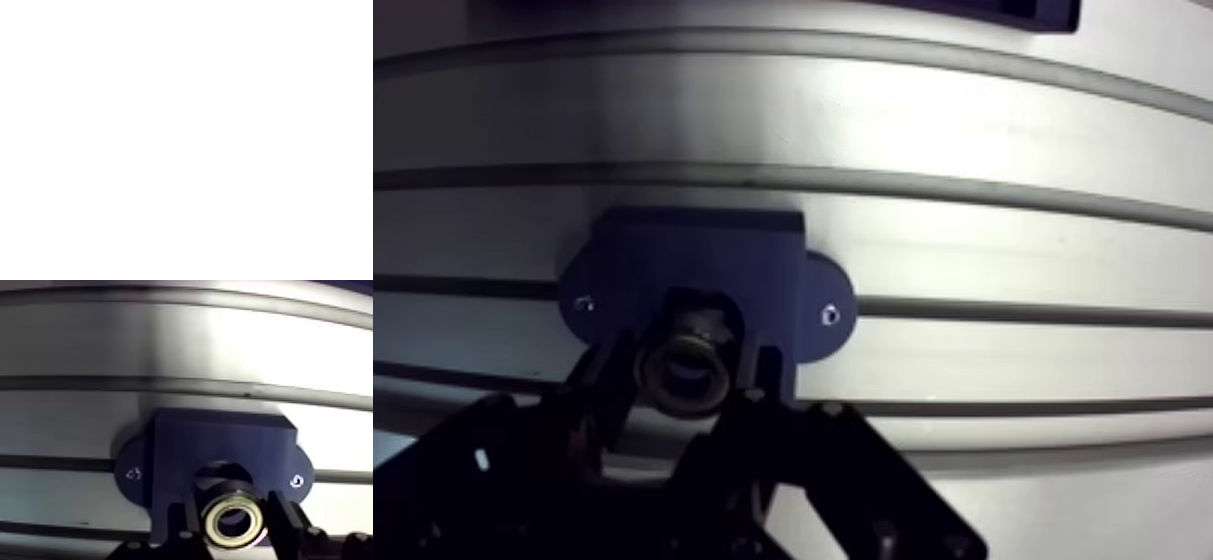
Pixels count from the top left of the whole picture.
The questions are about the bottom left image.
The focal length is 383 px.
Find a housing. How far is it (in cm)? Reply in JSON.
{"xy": [224, 443], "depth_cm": 19.4}
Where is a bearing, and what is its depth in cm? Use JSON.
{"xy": [219, 522], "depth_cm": 18.0}
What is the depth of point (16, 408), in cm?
21.0
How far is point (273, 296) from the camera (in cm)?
18.5
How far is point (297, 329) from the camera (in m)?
0.190
